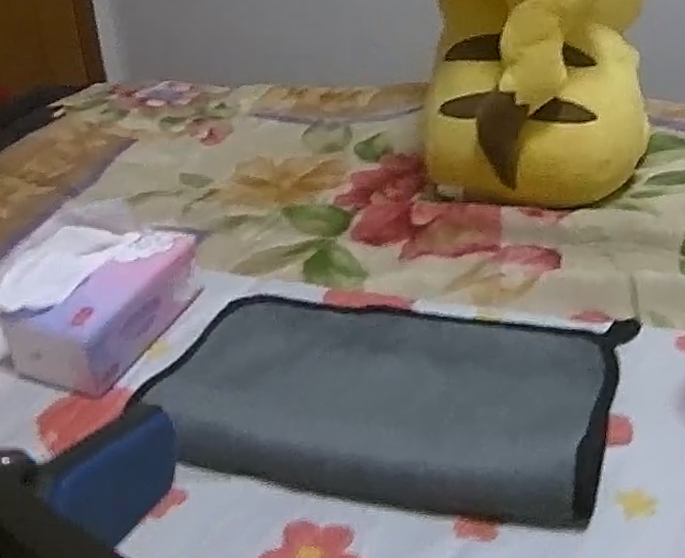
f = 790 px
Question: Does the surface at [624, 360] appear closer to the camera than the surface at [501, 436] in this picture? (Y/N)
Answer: N

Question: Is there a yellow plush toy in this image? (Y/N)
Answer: Y

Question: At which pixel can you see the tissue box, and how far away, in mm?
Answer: [100, 310], 544 millimetres

